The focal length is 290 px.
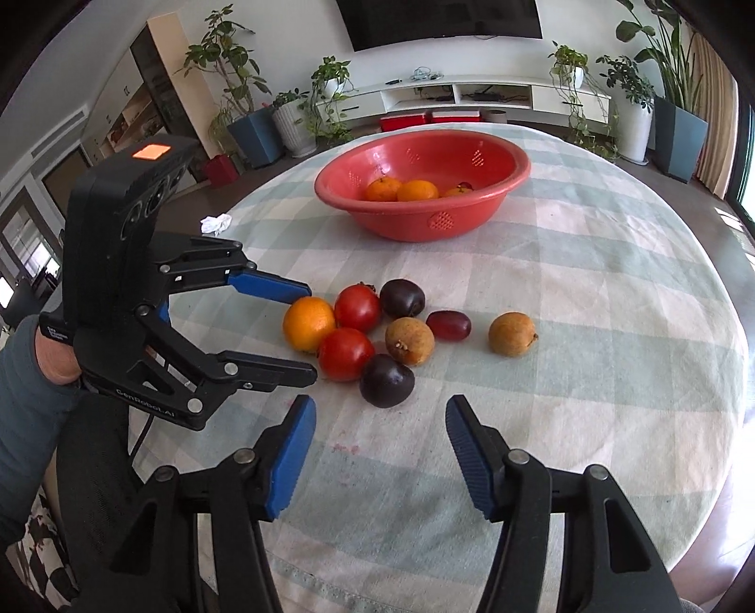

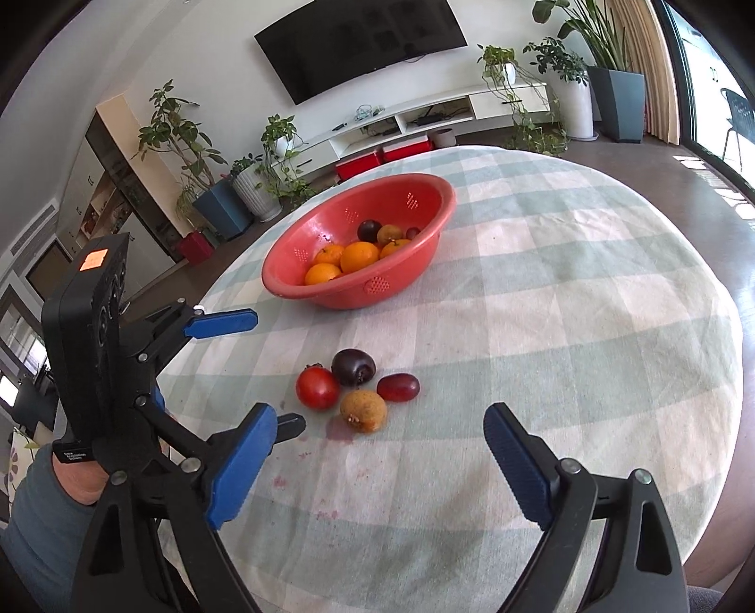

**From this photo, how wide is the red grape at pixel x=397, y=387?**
Roughly 1.8 cm

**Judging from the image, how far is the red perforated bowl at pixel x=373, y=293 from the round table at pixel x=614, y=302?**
Roughly 18.3 cm

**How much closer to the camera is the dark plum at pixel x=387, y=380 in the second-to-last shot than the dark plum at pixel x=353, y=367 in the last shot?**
4.5 cm

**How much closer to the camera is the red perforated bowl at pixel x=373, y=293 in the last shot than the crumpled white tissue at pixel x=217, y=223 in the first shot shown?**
13.6 cm

